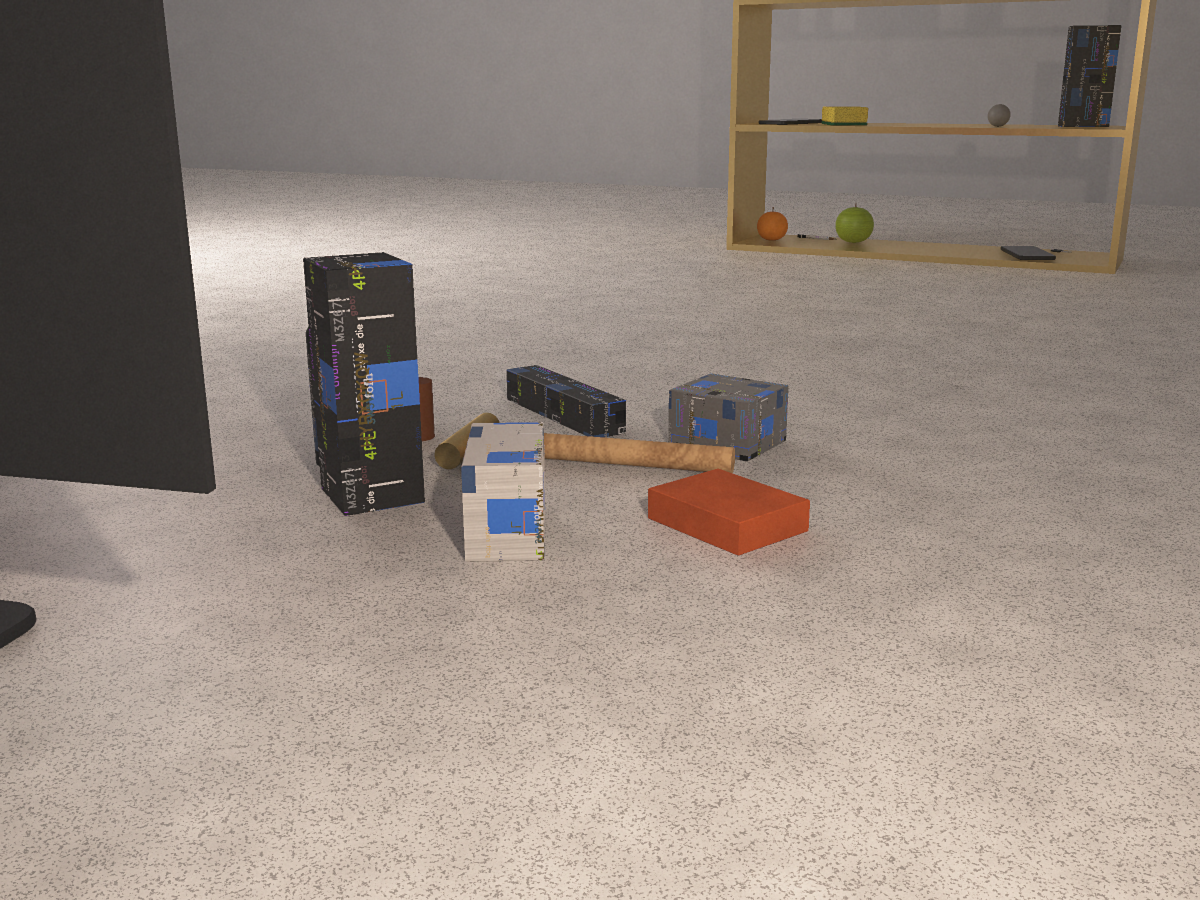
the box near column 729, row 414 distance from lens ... 113.5 centimetres
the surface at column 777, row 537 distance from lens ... 93.7 centimetres
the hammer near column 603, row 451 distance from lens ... 111.8 centimetres
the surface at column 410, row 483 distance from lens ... 101.9 centimetres
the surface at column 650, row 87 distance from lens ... 402.8 centimetres
